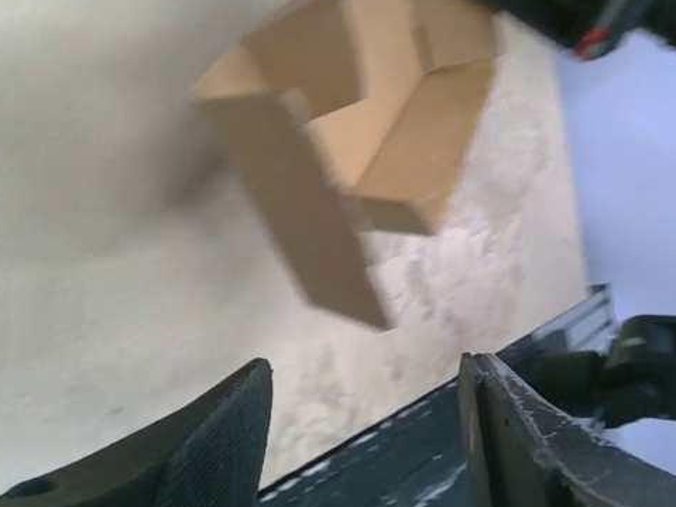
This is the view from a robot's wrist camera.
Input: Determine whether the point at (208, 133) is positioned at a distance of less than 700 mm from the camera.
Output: Yes
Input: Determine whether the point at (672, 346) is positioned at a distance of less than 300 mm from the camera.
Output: No
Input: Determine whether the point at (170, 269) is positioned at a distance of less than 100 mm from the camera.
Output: No
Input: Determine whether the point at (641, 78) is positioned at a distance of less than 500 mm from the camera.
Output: No
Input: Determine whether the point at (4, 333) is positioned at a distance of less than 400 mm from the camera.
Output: Yes
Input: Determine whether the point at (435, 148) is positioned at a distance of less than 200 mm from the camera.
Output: No
